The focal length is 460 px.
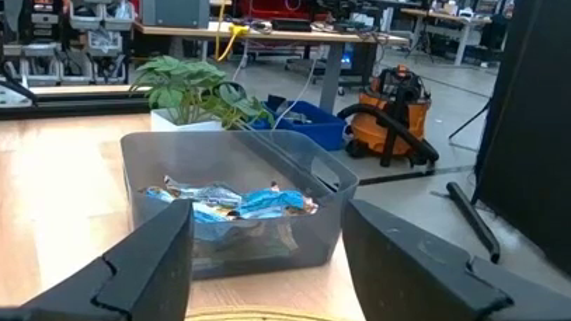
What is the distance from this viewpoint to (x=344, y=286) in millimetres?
395

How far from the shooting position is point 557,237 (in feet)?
6.777

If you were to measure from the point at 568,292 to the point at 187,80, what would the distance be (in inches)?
77.45

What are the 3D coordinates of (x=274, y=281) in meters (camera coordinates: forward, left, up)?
(0.385, 0.011, -0.101)

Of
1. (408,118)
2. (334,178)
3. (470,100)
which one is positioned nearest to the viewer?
(334,178)

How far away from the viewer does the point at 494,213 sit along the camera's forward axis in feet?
8.165

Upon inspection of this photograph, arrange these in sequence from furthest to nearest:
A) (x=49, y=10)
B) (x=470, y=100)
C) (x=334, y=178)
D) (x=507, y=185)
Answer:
(x=470, y=100)
(x=507, y=185)
(x=49, y=10)
(x=334, y=178)

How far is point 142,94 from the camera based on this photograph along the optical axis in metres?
0.768

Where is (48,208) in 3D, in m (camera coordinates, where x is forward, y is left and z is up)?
(0.428, 0.239, -0.048)

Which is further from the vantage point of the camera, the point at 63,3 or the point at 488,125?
the point at 488,125

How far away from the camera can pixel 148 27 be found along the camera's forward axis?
6.959ft

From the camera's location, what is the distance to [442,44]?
581.9 centimetres

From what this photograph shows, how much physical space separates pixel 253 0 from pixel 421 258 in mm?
4567

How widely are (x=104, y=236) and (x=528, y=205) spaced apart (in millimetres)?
2252

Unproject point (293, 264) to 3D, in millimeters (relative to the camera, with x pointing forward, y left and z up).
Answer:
(395, -5, -88)

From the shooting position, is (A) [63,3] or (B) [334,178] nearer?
(B) [334,178]

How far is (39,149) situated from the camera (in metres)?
0.547

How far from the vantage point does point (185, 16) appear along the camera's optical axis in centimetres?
222.3

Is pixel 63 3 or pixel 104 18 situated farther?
pixel 104 18

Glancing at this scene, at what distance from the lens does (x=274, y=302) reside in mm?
363

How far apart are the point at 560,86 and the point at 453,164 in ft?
3.555

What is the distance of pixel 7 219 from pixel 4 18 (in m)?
0.214

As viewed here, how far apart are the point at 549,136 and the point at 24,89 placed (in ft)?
7.059
